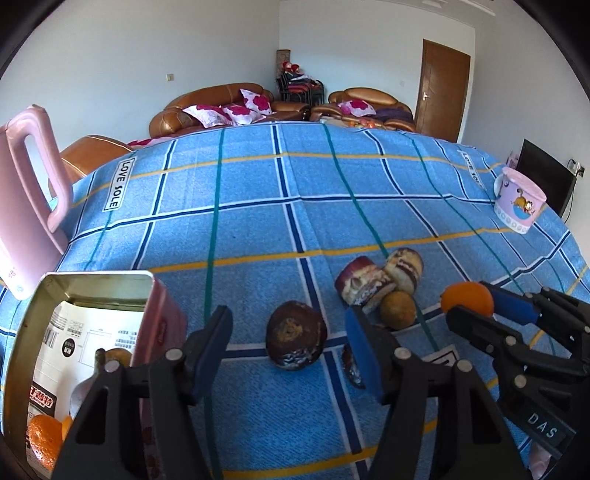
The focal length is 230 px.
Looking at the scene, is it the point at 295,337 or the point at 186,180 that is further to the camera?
the point at 186,180

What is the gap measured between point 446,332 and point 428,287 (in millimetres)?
44

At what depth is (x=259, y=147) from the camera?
11.16 inches

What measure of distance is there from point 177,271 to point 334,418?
16.3cm

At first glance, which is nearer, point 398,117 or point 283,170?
point 283,170

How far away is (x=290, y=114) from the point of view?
2575 millimetres

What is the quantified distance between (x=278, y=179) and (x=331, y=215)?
0.081m

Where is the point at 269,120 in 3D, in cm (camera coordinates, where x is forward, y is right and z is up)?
(224.3, -21.3, 149.7)

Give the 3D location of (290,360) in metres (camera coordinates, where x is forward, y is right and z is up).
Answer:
(0.112, 0.001, -0.058)

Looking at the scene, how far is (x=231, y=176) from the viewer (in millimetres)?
259

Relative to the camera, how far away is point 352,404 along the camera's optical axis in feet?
0.345

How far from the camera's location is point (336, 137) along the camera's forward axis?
301mm

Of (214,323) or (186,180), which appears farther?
(186,180)

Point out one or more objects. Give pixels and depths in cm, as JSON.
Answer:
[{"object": "orange", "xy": [467, 297], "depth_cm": 10.5}, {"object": "open pink tin", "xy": [155, 295], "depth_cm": 10.9}, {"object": "dark wrinkled fruit", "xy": [297, 340], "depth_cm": 11.6}]

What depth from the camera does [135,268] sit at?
177mm

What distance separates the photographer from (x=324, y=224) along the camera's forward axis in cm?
22.1

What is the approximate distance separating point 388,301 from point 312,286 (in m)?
0.059

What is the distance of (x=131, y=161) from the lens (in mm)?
263
